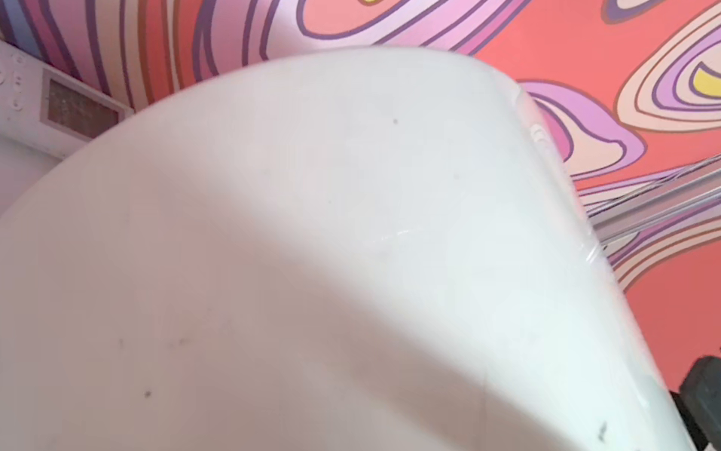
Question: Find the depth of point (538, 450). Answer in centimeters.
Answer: 10.3 centimeters.

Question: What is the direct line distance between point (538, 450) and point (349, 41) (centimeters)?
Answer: 31.5 centimeters.

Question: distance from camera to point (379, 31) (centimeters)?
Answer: 36.4 centimeters.

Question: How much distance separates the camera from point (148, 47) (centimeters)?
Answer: 33.5 centimeters.

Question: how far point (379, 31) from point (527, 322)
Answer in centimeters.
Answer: 29.2 centimeters.

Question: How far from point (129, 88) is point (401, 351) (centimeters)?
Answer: 32.1 centimeters.

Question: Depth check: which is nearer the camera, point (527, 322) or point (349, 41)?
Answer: Point (527, 322).

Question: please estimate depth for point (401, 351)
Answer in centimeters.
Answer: 10.6 centimeters.

